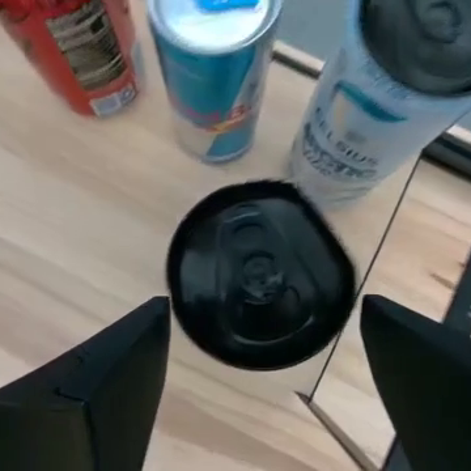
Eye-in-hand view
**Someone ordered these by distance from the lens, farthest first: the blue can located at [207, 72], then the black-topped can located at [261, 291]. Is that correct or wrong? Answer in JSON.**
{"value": "correct"}

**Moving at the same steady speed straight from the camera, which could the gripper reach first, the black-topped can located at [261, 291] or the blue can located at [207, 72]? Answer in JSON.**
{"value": "the black-topped can"}

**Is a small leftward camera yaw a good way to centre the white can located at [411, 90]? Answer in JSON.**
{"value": "no"}

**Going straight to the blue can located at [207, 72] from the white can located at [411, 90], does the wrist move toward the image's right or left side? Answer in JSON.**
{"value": "left"}

